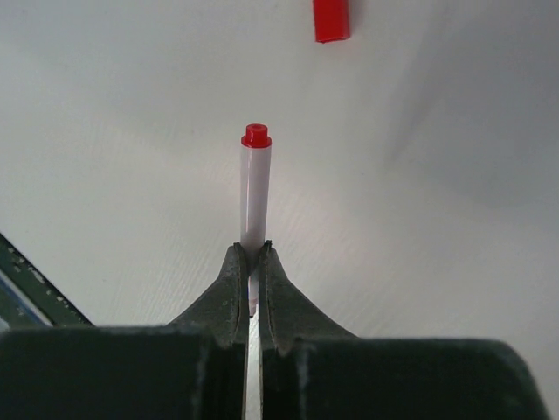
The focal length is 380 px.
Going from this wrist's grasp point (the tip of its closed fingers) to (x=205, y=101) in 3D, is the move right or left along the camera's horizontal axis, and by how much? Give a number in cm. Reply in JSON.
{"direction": "left", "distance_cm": 3.3}

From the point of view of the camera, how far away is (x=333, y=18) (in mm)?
165

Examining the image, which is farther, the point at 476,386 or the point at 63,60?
the point at 63,60

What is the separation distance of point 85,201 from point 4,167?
0.373 feet

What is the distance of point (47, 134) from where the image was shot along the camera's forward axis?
0.962 feet

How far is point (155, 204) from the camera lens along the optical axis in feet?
0.857

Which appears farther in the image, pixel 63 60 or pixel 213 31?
pixel 63 60

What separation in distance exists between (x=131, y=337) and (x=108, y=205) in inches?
10.95

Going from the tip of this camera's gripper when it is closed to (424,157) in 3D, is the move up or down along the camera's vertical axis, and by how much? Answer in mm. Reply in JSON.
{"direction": "up", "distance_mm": 40}

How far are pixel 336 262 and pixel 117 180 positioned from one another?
0.171 meters

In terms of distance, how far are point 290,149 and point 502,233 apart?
10.6 centimetres

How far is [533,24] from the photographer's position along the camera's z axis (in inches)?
5.63

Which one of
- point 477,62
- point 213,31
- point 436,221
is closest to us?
point 477,62

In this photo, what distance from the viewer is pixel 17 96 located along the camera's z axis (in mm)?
296

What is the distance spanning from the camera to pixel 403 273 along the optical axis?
7.68 inches

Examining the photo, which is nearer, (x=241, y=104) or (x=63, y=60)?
(x=241, y=104)

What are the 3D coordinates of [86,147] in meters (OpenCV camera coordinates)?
(-0.147, -0.047, 0.277)

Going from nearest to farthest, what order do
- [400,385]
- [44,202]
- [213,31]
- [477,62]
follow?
[400,385]
[477,62]
[213,31]
[44,202]

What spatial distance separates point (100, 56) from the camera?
243mm

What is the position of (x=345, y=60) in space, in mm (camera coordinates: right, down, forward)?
(30, -69, 176)

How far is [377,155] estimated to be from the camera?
0.183 m

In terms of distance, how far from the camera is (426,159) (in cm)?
17.4

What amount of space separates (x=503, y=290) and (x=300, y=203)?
104mm

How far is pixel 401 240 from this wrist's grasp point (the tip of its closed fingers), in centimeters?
8.1

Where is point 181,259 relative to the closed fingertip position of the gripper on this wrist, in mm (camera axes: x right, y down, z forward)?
(-61, 18, 117)

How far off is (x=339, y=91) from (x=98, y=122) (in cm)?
17.8

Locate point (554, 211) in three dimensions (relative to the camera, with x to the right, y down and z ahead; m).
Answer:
(0.112, 0.001, 0.158)
